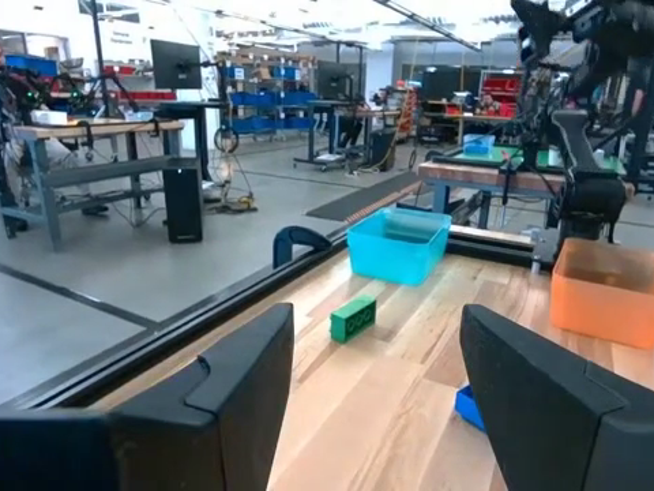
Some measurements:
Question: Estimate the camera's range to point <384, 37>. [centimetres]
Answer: About 469.4 centimetres.

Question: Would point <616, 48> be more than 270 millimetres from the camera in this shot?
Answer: Yep.

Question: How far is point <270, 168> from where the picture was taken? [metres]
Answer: 5.254 metres, roughly.

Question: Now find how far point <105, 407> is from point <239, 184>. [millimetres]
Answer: Just about 4573 millimetres.

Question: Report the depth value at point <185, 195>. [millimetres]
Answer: That's 3313 millimetres.

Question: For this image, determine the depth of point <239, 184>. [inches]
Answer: It's about 189.5 inches away.

